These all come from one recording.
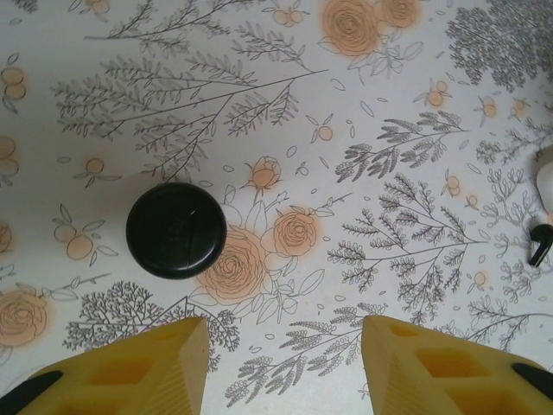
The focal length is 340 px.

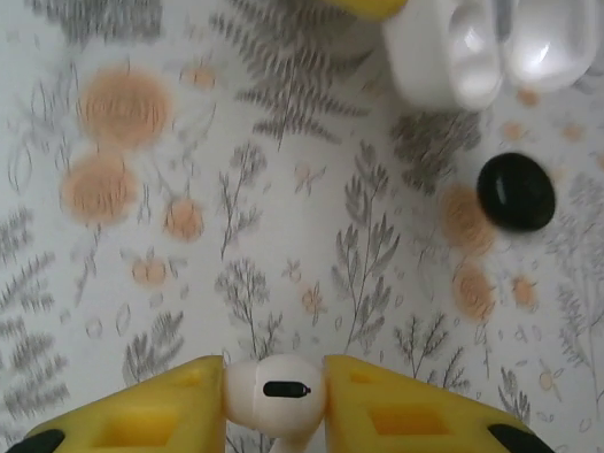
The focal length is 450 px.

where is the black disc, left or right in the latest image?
right

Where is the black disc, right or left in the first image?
left

